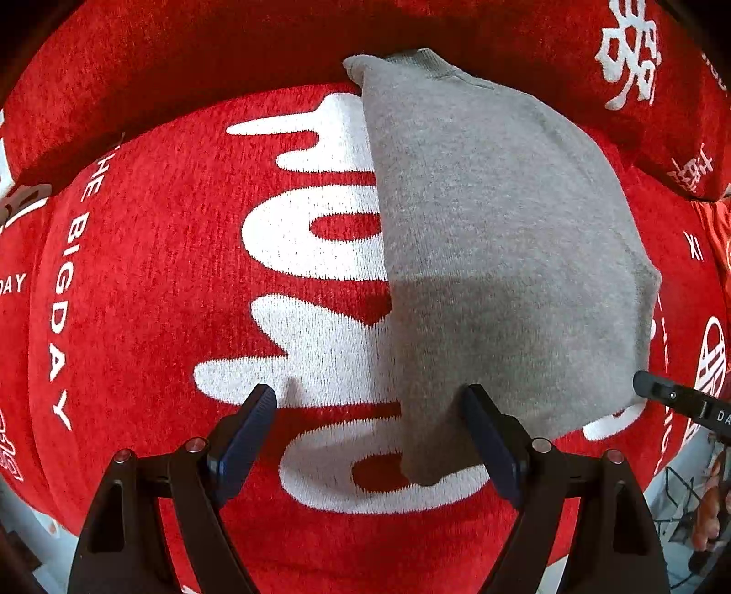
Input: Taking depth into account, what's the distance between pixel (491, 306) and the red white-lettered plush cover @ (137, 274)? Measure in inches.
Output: 8.1
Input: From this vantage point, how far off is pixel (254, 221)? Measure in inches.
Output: 6.1
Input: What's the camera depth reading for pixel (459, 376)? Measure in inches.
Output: 4.2
